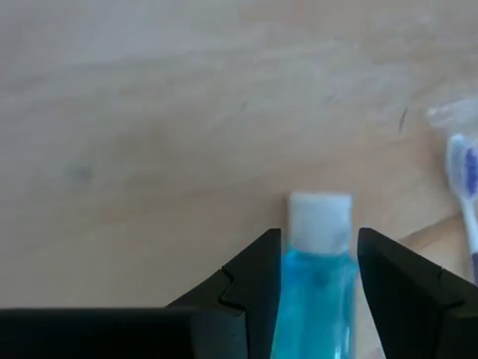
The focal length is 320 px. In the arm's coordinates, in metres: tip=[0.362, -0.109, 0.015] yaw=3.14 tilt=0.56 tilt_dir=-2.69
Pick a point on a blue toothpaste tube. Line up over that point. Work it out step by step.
Blue toothpaste tube: pixel (317, 289)
Where the gripper would land: (306, 233)
Offset right in the picture ≈ 0.002 m
Offset up in the picture ≈ -0.021 m
Picture right, in the arm's axes = (cos(yaw), sin(yaw)) = (cos(3.14), sin(3.14)) = (-1.000, 0.002)
Picture up, in the arm's axes = (-sin(yaw), cos(yaw)) = (-0.002, -1.000)
Move = offset right · picture right + offset up · picture up = 0.002 · (-1.000, 0.002) + (-0.021) · (-0.002, -1.000) = (-0.002, 0.021) m
New position = tip + move = (0.362, -0.109) + (-0.002, 0.021) = (0.360, -0.088) m
Distance to move = √((-0.002)² + 0.021²) = 0.021 m
Lined up before the move (within 0.02 m)? 0.021 ≥ 0.02, so no
